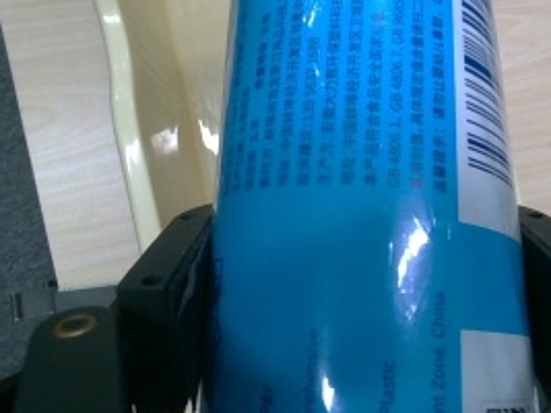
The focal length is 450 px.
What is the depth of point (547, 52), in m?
0.379
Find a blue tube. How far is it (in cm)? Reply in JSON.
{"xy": [372, 356], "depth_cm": 6.3}
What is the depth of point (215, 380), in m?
0.073
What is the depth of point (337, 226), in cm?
6.8
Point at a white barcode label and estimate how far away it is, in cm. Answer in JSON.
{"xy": [488, 201], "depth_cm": 7.4}
